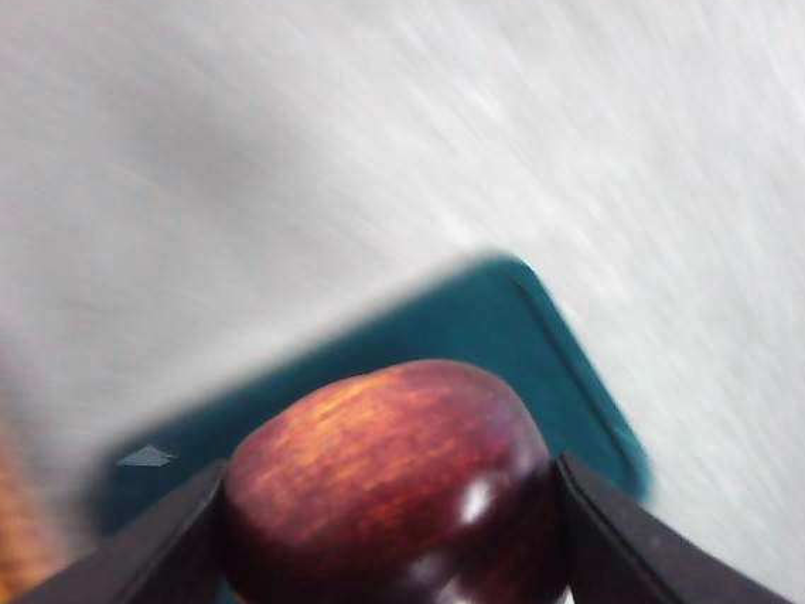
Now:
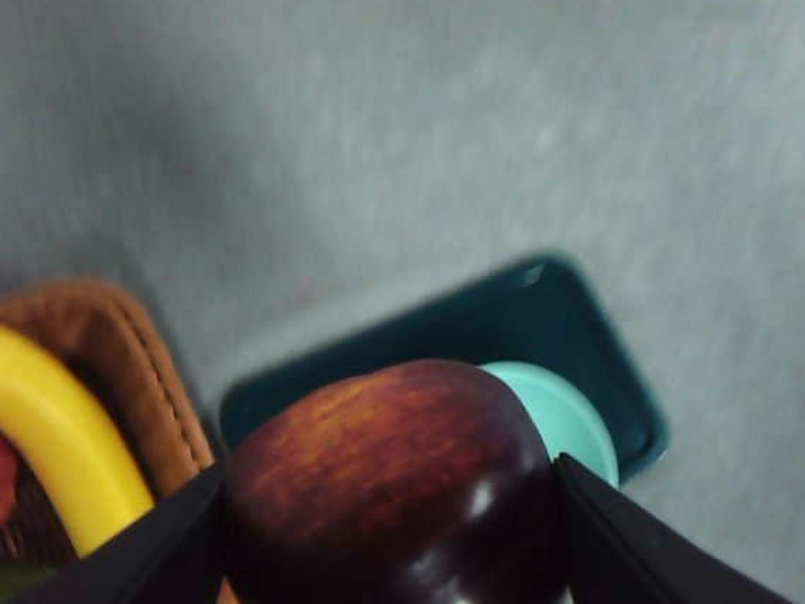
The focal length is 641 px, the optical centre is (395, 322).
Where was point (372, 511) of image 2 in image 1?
moved
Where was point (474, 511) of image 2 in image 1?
moved
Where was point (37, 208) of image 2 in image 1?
out of view
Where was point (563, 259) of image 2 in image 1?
[520, 261]
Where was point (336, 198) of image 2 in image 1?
[239, 202]
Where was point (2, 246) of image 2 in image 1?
out of view
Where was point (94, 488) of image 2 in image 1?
out of view
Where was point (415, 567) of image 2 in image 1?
moved
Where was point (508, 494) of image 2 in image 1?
on the gripper
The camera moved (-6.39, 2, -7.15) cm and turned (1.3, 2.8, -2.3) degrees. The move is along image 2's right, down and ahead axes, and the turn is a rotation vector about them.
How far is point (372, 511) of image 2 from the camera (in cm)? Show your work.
In image 1: it moved, so can't triangulate
Estimated depth ≈ 9.6 cm
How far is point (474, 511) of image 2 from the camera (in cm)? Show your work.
In image 1: it moved, so can't triangulate
Estimated depth ≈ 9.7 cm
